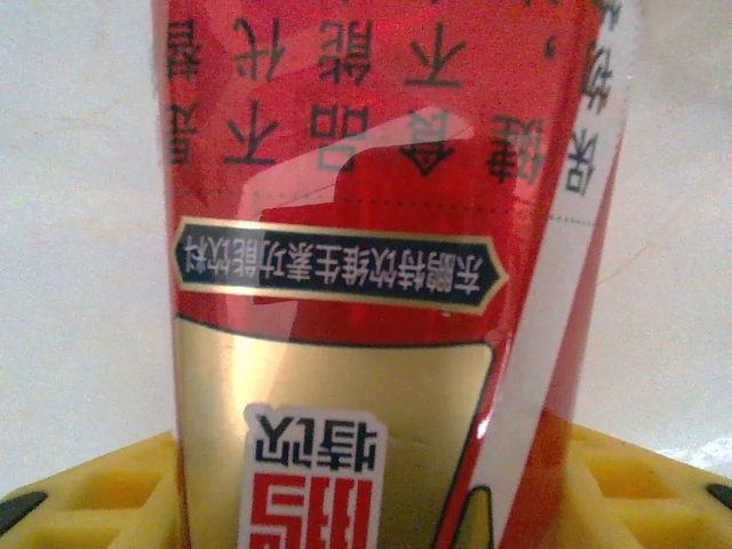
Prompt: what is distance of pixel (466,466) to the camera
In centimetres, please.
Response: ~5.5 centimetres.

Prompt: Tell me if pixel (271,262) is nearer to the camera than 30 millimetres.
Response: No.

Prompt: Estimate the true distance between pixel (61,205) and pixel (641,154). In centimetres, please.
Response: ~15.7 centimetres.

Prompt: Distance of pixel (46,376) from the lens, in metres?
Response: ~0.135 metres.

